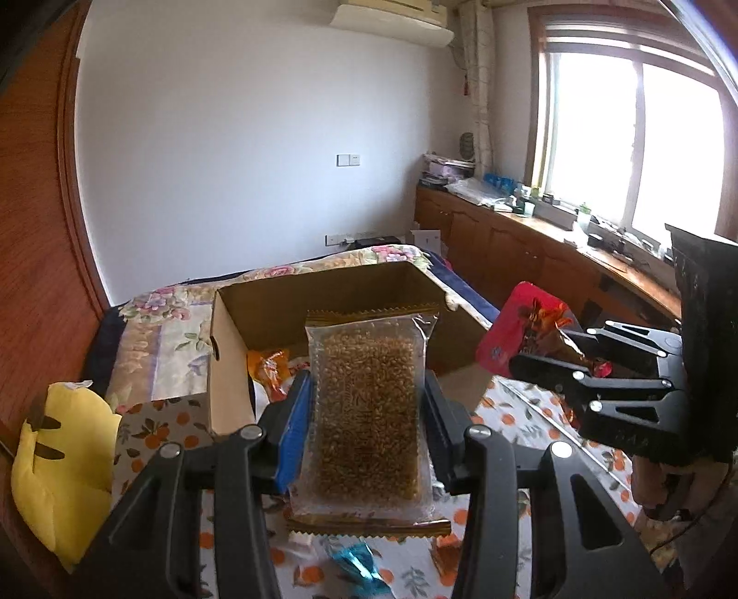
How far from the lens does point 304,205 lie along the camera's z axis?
187.6 cm

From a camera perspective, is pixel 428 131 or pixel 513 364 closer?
pixel 513 364

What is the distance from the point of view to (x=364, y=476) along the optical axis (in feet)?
0.310

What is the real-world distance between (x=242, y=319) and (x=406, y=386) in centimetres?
34.6

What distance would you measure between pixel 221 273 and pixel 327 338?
2.031 meters

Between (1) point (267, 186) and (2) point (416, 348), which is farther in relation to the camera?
(1) point (267, 186)

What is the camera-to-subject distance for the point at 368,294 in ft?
1.504

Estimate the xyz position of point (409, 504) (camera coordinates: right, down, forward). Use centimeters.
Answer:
(1.6, 7.6, 8.7)

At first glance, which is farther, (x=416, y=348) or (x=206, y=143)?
(x=206, y=143)

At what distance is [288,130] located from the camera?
153.7 cm

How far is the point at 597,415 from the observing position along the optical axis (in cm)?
9.2

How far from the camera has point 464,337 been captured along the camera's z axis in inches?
13.83

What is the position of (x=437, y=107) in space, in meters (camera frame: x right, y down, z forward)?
(0.561, -1.592, 1.819)

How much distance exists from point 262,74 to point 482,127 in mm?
1548

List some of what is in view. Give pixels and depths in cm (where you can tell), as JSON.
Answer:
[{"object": "blue wrapped candy", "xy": [355, 561]}, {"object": "open cardboard box", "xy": [258, 304], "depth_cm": 39.2}, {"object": "yellow plush toy", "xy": [60, 461]}]

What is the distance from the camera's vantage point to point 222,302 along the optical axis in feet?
1.172

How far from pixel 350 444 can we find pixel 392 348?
1.76 inches

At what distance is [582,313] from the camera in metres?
1.110
